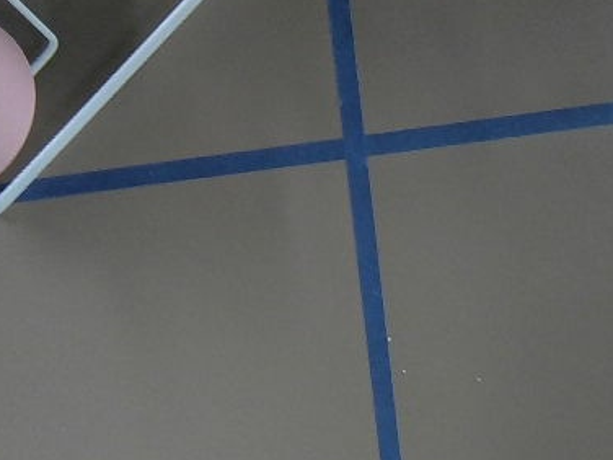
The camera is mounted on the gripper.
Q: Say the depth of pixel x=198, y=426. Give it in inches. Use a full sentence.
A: Along the camera's viewing axis, pixel x=198, y=426 is 14.2 inches out.
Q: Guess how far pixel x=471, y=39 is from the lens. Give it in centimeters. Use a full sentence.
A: Measured from the camera, pixel x=471, y=39 is 35.3 centimeters away.
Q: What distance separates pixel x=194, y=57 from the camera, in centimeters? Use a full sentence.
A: The estimated depth of pixel x=194, y=57 from the camera is 35.9 centimeters.
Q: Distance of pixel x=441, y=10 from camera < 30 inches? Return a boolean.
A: true
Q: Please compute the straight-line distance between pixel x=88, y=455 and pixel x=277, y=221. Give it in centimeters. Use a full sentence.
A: Measured point to point, pixel x=88, y=455 and pixel x=277, y=221 are 14.8 centimeters apart.
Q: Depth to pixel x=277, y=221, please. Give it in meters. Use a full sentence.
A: The camera is separated from pixel x=277, y=221 by 0.358 meters.
